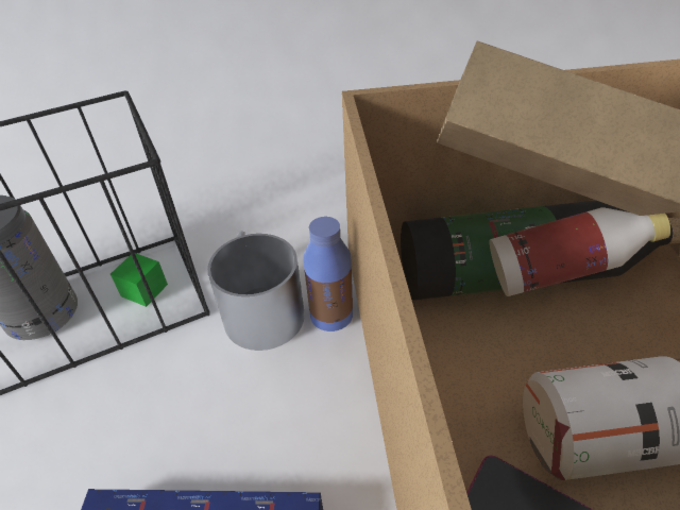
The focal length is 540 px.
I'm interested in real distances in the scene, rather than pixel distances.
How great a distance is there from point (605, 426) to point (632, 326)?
0.204m

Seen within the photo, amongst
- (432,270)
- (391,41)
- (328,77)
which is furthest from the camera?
(391,41)

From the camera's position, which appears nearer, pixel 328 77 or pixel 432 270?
pixel 432 270

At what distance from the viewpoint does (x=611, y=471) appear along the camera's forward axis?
42.5 cm

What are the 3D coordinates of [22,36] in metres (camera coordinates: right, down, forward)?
(-0.726, -0.500, 1.235)

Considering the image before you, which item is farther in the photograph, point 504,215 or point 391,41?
point 391,41

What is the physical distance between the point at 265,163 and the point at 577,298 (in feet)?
1.578

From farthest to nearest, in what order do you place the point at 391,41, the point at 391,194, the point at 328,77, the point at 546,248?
the point at 391,41 → the point at 328,77 → the point at 391,194 → the point at 546,248

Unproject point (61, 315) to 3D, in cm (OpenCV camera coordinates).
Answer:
(-30.8, 6.6, 59.7)

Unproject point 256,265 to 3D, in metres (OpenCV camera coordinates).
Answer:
(-0.094, 0.011, 0.610)

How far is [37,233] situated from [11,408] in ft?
0.581

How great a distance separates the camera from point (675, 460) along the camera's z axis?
42.5 cm

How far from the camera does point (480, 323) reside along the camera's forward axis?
58.6 cm

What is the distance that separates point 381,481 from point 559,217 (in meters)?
0.325

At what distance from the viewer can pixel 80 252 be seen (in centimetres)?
70.0

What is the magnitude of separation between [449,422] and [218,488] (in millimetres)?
217

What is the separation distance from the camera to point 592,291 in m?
0.612

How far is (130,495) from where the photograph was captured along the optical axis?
17.03 inches

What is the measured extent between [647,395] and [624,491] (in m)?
0.095

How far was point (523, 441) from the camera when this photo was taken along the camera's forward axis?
488mm

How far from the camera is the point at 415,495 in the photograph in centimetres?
33.5

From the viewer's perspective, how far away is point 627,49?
3.476 feet
